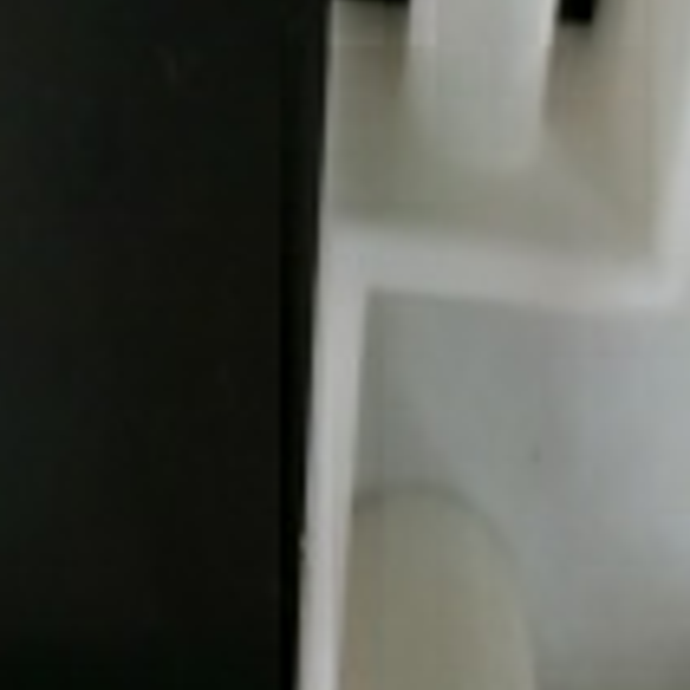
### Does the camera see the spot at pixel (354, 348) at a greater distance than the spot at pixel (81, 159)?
no

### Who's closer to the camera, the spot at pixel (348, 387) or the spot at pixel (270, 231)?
the spot at pixel (348, 387)

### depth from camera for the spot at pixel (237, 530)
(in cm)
14.4 centimeters

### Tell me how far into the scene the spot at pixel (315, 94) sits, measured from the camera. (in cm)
12.3 centimeters

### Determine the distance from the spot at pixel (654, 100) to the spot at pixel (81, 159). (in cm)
6.7 centimeters

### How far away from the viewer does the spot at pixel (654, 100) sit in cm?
10.6 centimeters

